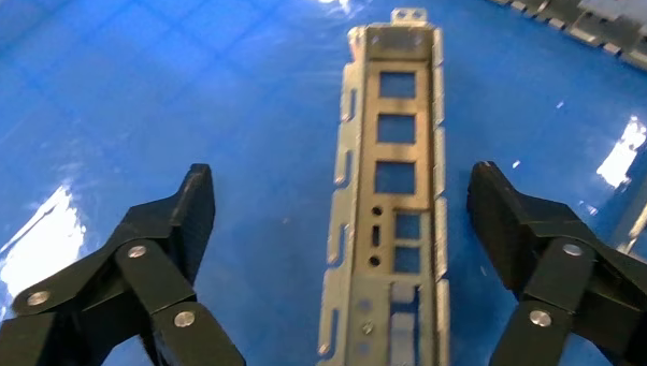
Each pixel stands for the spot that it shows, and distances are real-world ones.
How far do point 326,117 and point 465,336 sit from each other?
90 mm

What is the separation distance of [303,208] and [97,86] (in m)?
0.11

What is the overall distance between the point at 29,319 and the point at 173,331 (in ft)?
0.10

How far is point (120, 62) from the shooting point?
20.3 cm

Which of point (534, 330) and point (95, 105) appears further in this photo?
point (95, 105)

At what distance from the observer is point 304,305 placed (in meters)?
0.15

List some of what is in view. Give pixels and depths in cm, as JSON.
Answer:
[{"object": "blue bin", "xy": [19, 59], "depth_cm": 20.8}]

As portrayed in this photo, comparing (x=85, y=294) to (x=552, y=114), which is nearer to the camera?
(x=85, y=294)

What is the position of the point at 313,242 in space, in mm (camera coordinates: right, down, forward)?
(-4, 20, 159)

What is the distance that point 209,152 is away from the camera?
0.589ft

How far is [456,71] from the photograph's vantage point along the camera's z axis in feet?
0.58

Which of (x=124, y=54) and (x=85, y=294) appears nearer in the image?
(x=85, y=294)

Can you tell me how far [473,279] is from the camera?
149 millimetres

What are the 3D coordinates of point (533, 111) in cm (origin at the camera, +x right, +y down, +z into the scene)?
(7.5, -2.6, 16.8)

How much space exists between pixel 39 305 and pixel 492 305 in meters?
0.12

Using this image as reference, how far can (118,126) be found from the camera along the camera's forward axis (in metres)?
0.19

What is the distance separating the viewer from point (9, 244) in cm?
17.0

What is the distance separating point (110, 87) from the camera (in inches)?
7.81
